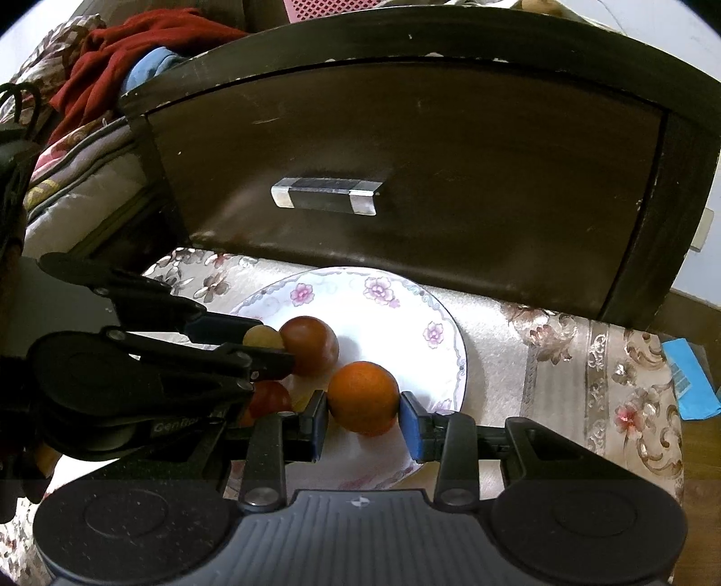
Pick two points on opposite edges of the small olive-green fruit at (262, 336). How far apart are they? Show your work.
Real size ≈ 2.2 cm
Edges: (245, 334), (282, 339)
Size in the image = sqrt((282 - 245)^2 + (339 - 334)^2) = 37 px
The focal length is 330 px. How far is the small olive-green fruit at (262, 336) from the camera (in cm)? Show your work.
Distance = focal length * real size / size in the image = 330 * 2.2 / 37 = 19.6 cm
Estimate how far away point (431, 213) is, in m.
0.226
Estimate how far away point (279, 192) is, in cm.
24.5
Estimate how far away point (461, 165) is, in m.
0.191
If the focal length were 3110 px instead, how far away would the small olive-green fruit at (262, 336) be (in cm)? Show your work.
Distance = focal length * real size / size in the image = 3110 * 2.2 / 37 = 184.9 cm
